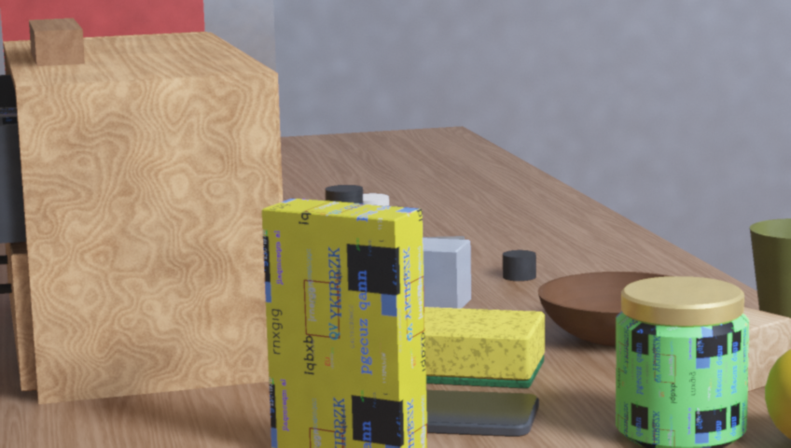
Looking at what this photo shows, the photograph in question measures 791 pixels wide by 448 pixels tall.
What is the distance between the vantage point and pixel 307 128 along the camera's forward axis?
193.15 inches

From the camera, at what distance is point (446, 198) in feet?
6.407

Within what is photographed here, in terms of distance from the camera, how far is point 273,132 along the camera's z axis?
1.238m

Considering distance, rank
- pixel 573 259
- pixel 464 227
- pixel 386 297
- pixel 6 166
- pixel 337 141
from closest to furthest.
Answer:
pixel 386 297
pixel 6 166
pixel 573 259
pixel 464 227
pixel 337 141

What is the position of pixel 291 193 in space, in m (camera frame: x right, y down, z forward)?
(-0.124, -0.036, 2.004)

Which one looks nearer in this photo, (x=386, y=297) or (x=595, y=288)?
(x=386, y=297)

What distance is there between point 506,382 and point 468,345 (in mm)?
39

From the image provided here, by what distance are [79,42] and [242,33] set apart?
121.30 inches

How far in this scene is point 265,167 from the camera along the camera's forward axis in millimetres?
1242

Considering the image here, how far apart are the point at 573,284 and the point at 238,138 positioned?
341 mm

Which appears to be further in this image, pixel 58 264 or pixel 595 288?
pixel 595 288

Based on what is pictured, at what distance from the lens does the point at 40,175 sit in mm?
1202

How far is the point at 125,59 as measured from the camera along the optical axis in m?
1.351

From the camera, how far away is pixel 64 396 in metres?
1.238

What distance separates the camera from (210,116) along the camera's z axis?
4.016 feet

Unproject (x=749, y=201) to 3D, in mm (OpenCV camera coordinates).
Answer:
(966, -62, 4601)

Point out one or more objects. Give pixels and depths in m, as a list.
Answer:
- sponge [483,347]: 1.241 m
- block [56,42]: 1.316 m

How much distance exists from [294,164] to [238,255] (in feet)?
3.131
